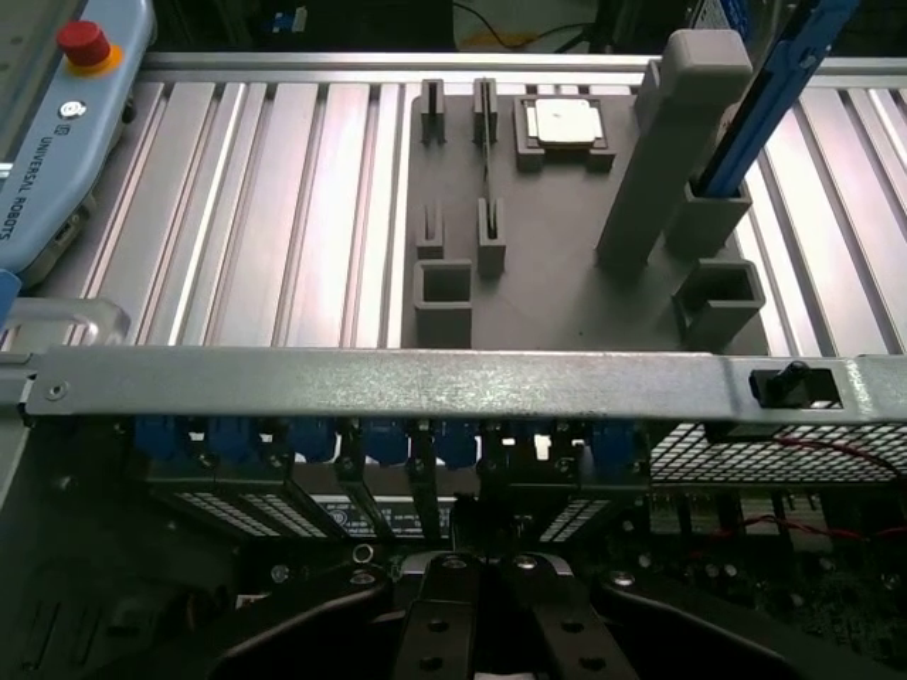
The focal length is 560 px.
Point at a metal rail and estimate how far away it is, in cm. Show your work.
Pixel: (425, 380)
Edge pixels: (466, 417), (467, 350)
Size in pixels = sqrt((467 - 466)**2 + (417 - 350)**2) = 67 px
True size ~ 1.6 cm
Depth = focal length * true size / size in pixels = 560 * 1.6 / 67 = 13.4 cm
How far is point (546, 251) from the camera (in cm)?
34.7
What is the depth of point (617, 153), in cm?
36.8
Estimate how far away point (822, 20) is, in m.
0.227
